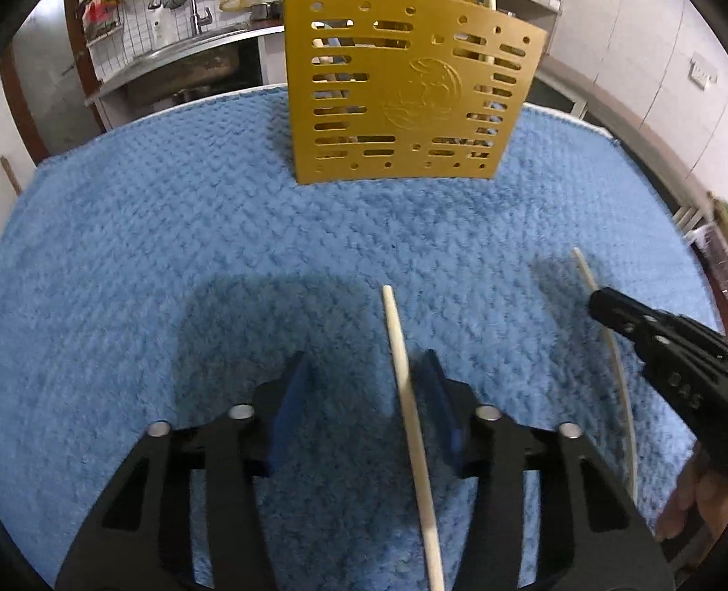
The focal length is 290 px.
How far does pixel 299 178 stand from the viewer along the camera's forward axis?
0.176m

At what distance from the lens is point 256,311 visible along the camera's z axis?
0.135m

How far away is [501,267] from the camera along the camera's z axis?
15.8 cm

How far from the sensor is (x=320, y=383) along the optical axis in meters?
0.121

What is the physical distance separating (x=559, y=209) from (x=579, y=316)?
10.1cm

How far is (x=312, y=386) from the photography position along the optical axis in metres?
0.120

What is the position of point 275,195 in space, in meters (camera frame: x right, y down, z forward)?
(-0.057, -0.064, 0.173)

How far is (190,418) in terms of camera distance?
0.106m

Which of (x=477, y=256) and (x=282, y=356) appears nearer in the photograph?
(x=282, y=356)

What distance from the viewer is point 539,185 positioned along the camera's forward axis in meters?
0.206

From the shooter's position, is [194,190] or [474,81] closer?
[474,81]

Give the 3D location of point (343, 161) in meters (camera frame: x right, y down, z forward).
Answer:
(-0.013, -0.086, 0.171)

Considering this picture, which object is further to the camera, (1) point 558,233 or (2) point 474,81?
(1) point 558,233

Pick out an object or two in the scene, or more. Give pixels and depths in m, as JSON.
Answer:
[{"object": "utensil holder", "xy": [410, 97], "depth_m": 0.135}, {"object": "loose chopstick", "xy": [405, 390], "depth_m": 0.119}]

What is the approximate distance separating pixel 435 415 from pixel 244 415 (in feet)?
0.203

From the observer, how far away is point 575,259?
16.8cm

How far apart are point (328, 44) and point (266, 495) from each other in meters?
0.209

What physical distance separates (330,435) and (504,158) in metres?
0.255
